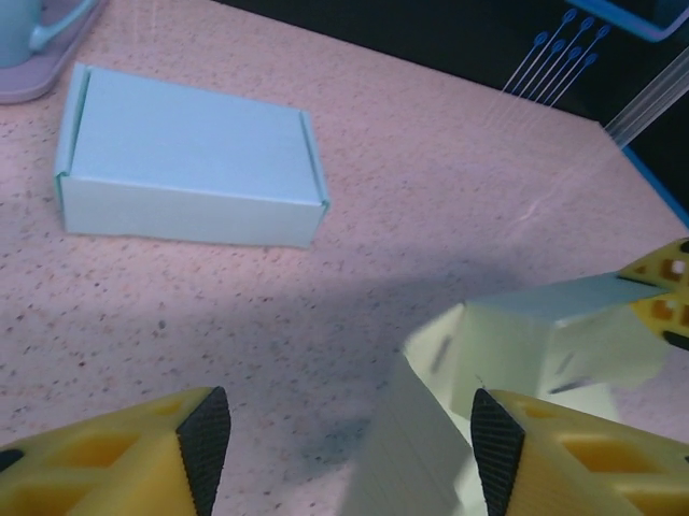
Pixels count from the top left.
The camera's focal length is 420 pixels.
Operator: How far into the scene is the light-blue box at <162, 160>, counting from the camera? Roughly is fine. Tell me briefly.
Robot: The distance from the camera to the light-blue box at <162, 160> is 24 cm.
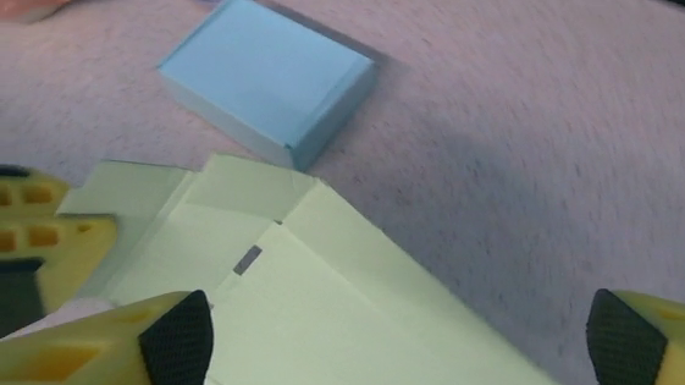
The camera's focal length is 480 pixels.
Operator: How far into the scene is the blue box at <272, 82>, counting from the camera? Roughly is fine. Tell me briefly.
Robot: The distance from the camera to the blue box at <272, 82> is 38 cm.
